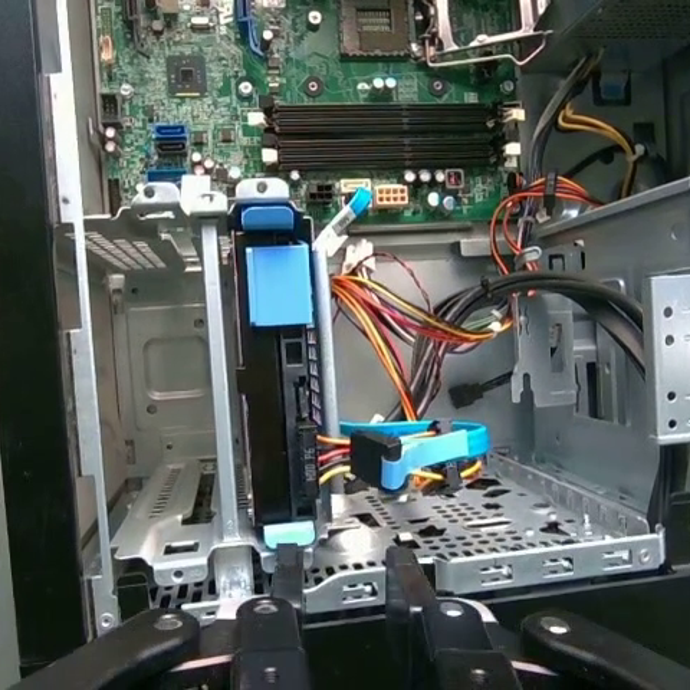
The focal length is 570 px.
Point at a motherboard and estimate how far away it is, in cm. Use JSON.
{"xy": [314, 94], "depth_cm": 32.5}
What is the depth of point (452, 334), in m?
0.278
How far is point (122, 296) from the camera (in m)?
0.330
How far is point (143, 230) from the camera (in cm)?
20.9
